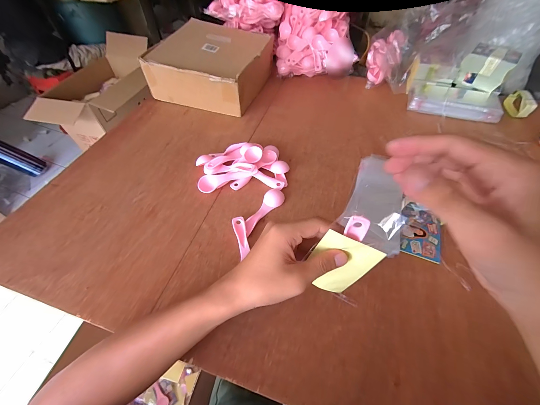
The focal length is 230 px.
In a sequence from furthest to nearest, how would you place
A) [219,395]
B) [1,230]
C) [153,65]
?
[153,65] → [219,395] → [1,230]

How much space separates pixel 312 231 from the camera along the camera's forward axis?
23.6cm

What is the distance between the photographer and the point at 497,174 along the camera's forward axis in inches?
5.85

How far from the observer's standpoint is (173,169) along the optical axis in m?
0.488

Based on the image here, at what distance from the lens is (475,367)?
0.276 meters

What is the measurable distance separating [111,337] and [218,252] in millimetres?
163

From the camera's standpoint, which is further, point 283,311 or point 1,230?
point 1,230

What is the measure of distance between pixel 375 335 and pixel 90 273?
423mm

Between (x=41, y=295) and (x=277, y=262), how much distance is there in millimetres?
368

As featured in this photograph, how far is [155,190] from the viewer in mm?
453

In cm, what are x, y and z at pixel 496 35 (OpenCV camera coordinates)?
(55.2, -40.7, 55.9)

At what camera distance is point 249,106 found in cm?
62.5

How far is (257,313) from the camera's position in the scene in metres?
0.315

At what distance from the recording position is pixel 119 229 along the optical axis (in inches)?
15.69

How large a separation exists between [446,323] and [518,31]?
27.71 inches

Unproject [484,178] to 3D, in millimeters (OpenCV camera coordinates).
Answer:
(145, -17, 155)

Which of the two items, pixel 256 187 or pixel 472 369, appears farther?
pixel 256 187

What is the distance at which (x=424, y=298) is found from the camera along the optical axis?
1.072 feet

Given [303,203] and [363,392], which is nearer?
[363,392]

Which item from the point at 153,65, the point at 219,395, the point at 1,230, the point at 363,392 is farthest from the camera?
the point at 153,65

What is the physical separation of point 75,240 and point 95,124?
1.807 metres

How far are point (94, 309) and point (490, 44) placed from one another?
0.999 m

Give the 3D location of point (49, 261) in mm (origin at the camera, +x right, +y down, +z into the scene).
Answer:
(-352, 94, 368)
